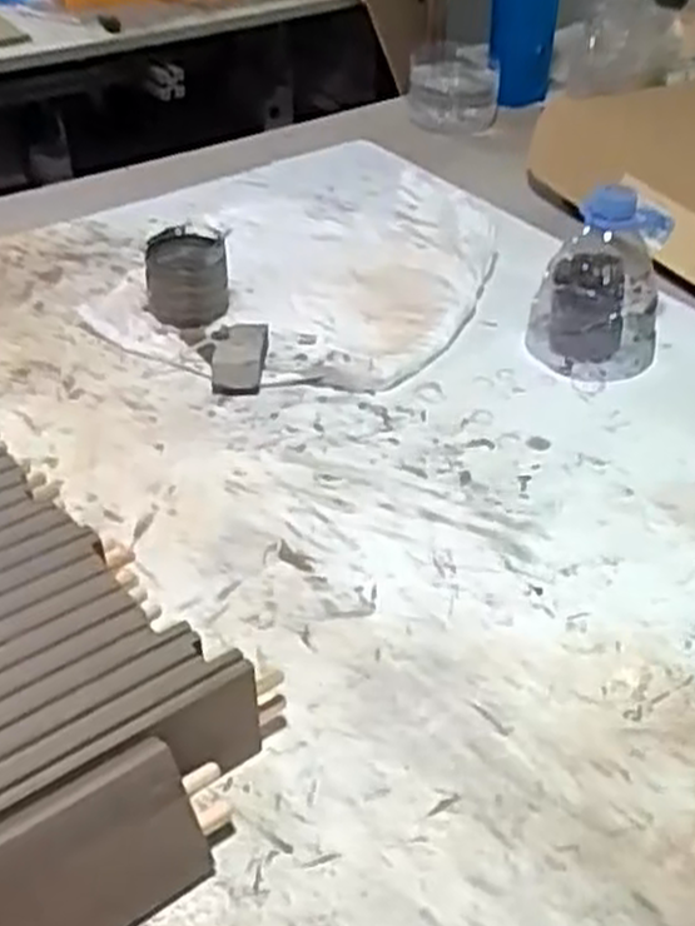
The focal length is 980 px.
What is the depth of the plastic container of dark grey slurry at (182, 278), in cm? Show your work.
Edges: (183, 225), (183, 330)
Real size ≈ 8.5 cm
Size in pixels = 330 - 225 = 105 px
Distance from the camera = focal length · real size / size in pixels = 980 · 8.5 / 105 = 79.3 cm
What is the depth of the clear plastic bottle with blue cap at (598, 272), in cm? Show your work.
Edges: (616, 184), (584, 382)
Real size ≈ 14.6 cm
Size in pixels = √((616 - 584)² + (382 - 184)²) = 201 px
Distance from the camera = focal length · real size / size in pixels = 980 · 14.6 / 201 = 71.2 cm
